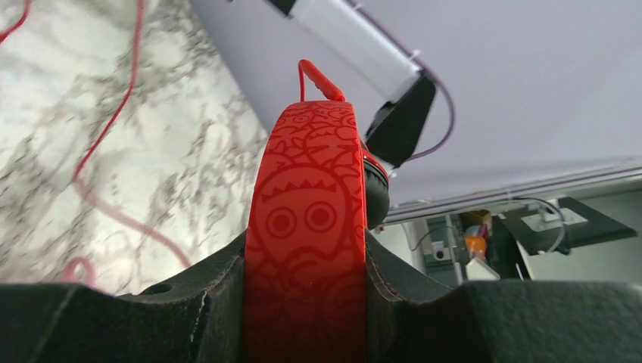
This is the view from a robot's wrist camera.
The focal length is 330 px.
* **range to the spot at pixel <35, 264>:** 29 cm
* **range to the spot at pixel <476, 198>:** 88 cm
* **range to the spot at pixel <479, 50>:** 62 cm
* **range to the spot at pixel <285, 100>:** 76 cm
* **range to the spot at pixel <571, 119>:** 70 cm
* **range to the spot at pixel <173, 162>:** 47 cm
